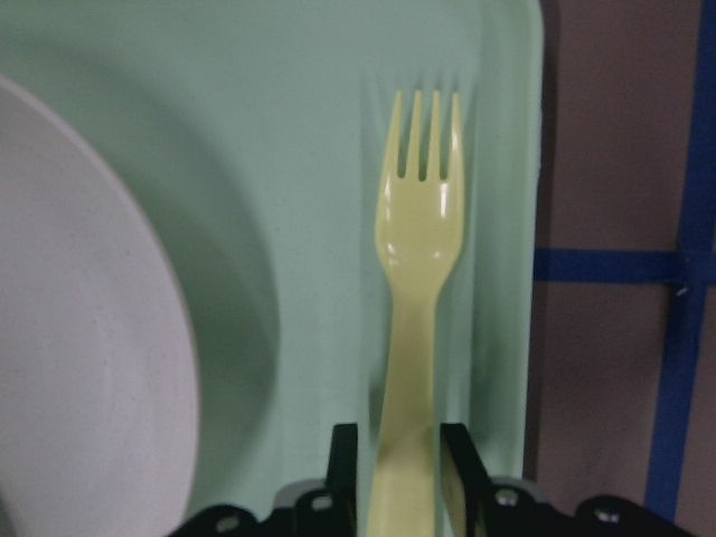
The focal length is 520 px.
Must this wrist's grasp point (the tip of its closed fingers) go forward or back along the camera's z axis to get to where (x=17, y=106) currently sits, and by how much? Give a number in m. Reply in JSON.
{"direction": "back", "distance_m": 0.019}

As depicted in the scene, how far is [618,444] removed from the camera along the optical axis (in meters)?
0.162

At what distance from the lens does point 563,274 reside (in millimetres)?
156

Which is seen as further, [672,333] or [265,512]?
[265,512]

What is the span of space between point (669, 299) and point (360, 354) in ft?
0.307

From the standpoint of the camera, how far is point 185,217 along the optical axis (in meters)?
0.165

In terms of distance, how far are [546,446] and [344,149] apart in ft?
0.370

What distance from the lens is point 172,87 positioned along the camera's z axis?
160 mm

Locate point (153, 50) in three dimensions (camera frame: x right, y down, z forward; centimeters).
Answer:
(-6.3, -6.7, 15.9)

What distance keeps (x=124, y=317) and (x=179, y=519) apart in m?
0.067

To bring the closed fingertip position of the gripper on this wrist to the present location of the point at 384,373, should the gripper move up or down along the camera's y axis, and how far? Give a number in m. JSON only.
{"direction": "up", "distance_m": 0.025}

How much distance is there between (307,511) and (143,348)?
0.290 feet

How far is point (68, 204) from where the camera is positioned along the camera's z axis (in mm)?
160

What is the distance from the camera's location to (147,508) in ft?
0.569

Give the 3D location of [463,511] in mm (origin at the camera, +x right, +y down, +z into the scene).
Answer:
(25, 58, 124)

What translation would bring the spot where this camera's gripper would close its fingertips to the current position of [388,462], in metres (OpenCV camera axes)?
(-0.004, -0.002, -0.010)

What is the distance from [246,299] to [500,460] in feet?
0.308

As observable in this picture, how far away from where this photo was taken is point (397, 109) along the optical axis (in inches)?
5.95

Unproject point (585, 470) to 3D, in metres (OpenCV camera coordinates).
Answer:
(0.072, 0.063, 0.164)

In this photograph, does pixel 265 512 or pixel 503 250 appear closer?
pixel 503 250

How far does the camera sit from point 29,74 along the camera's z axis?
165mm

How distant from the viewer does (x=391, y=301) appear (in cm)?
15.6

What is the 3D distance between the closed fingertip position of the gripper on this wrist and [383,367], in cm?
2.8

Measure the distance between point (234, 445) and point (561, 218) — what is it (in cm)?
12.7
